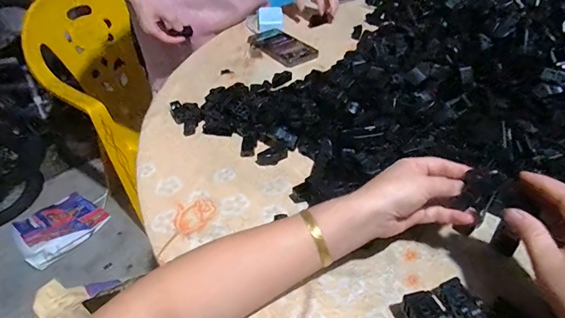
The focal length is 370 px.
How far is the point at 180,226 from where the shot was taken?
0.437 meters

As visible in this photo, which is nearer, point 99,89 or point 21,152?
point 99,89

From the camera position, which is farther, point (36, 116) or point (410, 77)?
point (36, 116)

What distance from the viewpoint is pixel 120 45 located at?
4.417 feet

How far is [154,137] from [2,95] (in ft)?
4.194

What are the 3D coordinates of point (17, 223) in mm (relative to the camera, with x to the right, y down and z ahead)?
(-924, 226, 1299)

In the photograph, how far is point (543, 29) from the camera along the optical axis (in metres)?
0.499

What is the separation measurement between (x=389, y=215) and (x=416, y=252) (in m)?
0.089

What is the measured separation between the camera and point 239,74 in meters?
0.691

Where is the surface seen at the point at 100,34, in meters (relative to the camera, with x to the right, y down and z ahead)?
(-0.644, -0.444, 1.320)

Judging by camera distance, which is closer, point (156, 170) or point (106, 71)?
point (156, 170)

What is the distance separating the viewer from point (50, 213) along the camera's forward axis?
4.606ft

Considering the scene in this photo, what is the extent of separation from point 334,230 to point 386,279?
3.51 inches

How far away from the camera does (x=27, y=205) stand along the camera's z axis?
1486 millimetres

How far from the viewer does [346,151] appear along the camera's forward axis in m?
0.470

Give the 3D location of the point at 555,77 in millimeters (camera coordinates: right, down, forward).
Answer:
(359, -107, 489)

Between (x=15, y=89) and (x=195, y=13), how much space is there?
1088 millimetres

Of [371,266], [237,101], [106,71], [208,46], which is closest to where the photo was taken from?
[371,266]

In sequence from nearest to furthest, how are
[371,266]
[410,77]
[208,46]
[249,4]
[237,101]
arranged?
[371,266] → [410,77] → [237,101] → [208,46] → [249,4]

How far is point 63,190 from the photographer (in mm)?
1547

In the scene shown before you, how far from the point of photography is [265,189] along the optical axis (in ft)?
1.543

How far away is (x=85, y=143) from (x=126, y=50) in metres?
0.556

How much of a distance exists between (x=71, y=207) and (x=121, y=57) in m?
0.623
